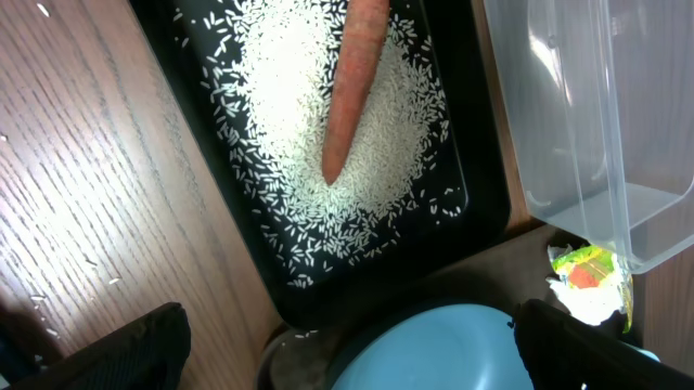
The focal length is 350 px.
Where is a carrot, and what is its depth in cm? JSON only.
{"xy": [364, 31], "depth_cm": 21.5}
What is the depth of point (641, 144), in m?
0.33
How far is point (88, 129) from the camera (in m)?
0.21
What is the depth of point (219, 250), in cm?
25.0
